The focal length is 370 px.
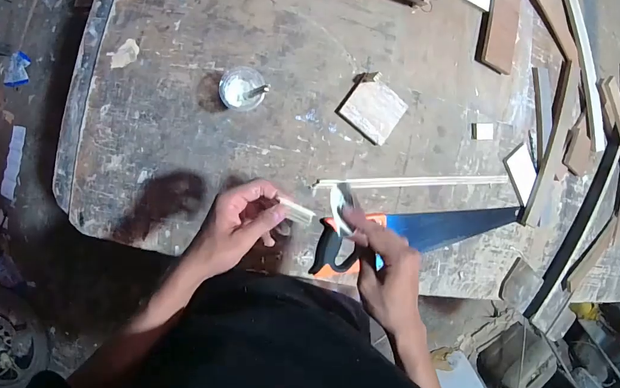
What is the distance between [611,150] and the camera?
812 mm

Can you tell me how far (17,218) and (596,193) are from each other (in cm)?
217.0

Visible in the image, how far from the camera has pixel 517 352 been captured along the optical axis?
140.6 cm

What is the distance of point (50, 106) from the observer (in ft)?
4.051

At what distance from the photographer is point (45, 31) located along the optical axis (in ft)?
3.774

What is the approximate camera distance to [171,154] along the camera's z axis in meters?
0.631

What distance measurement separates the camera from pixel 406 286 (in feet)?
1.297

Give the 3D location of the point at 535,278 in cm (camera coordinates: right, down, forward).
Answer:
(60.6, 22.6, 82.9)

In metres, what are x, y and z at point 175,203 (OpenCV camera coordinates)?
(-0.246, 0.019, 0.644)

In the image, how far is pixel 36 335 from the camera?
4.035 ft

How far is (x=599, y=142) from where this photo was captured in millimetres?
772

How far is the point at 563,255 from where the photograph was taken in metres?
0.840

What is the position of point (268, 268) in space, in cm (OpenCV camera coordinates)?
(-7.8, 14.3, 69.0)

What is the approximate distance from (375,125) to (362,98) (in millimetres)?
56
